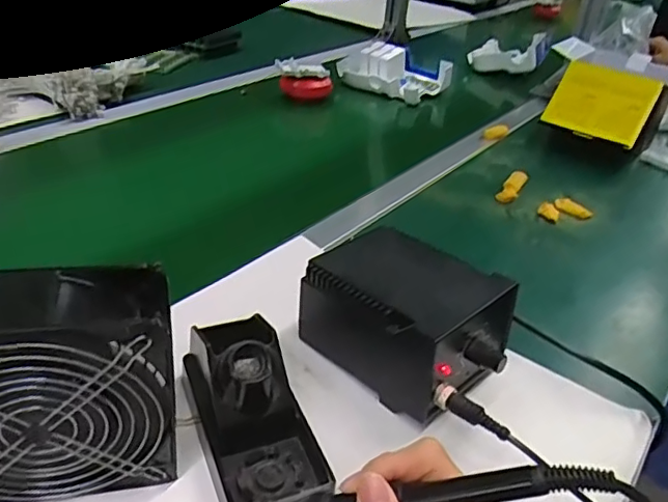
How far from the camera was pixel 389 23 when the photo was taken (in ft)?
4.251

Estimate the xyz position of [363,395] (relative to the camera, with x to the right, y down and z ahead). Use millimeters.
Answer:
(24, 117, 481)

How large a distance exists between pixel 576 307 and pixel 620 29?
719 mm

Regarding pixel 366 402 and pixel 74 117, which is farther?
pixel 74 117

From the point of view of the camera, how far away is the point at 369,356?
474 mm

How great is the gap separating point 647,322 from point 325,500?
454 millimetres

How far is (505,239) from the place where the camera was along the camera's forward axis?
2.339 ft

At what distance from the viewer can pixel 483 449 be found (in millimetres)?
435

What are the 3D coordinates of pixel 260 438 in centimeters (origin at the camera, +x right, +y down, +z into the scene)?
(-5.2, 13.2, 42.0)

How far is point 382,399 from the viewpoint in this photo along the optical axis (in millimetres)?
472

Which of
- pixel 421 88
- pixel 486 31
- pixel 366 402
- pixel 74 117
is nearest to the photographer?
pixel 366 402

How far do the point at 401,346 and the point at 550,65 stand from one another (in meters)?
0.864

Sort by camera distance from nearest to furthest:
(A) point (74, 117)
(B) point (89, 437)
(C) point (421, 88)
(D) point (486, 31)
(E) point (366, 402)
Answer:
(B) point (89, 437) → (E) point (366, 402) → (A) point (74, 117) → (C) point (421, 88) → (D) point (486, 31)

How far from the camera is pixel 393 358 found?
1.510 ft

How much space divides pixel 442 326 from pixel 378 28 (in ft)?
3.415

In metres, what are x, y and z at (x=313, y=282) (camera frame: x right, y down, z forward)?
(-0.017, 0.026, 0.489)

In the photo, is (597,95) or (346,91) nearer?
(597,95)

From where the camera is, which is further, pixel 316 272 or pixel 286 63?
pixel 286 63

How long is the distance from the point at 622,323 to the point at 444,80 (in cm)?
61.0

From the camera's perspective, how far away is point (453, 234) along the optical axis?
2.417 ft

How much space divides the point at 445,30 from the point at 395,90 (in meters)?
0.730

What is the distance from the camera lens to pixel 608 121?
88.4 cm

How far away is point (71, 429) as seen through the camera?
1.118ft
